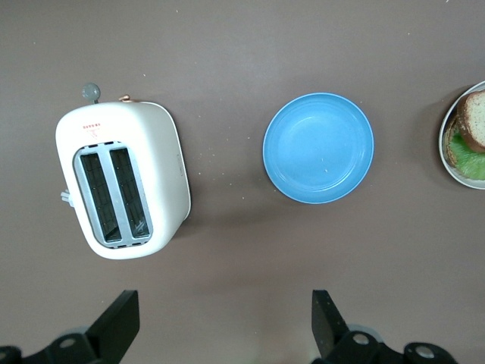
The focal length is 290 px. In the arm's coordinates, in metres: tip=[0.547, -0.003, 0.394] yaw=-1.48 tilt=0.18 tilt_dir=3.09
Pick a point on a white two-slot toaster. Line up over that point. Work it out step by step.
White two-slot toaster: at (124, 182)
Spot straight below the gripper: (244, 161)
Offset right in the picture ≈ -0.173 m
Offset up in the picture ≈ -0.002 m
Picture right, in the arm's axes = (cos(yaw), sin(yaw)) = (cos(-1.48), sin(-1.48)) = (0.091, -0.996)
Picture up, in the arm's axes = (-sin(yaw), cos(yaw)) = (0.996, 0.091)
Move = offset right · picture right + offset up · picture up = -0.173 · (0.091, -0.996) + (-0.002) · (0.996, 0.091) = (-0.018, 0.172) m
Goal = tip + move = (0.547, -0.003) + (-0.018, 0.172) = (0.529, 0.169) m
Distance to move = √((-0.018)² + 0.172²) = 0.173 m
Lined up before the move (within 0.02 m)? 0.173 ≥ 0.02, so no
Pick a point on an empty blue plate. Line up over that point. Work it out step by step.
Empty blue plate: at (318, 148)
Spot straight below the gripper: (244, 161)
Offset right in the picture ≈ 0.138 m
Offset up in the picture ≈ 0.024 m
Picture right, in the arm's axes = (cos(yaw), sin(yaw)) = (cos(-1.48), sin(-1.48)) = (0.091, -0.996)
Picture up, in the arm's axes = (-sin(yaw), cos(yaw)) = (0.996, 0.091)
Move = offset right · picture right + offset up · picture up = 0.138 · (0.091, -0.996) + 0.024 · (0.996, 0.091) = (0.036, -0.135) m
Goal = tip + move = (0.547, -0.003) + (0.036, -0.135) = (0.583, -0.138) m
Distance to move = √(0.036² + (-0.135)²) = 0.140 m
Lined up before the move (within 0.02 m)? 0.140 ≥ 0.02, so no
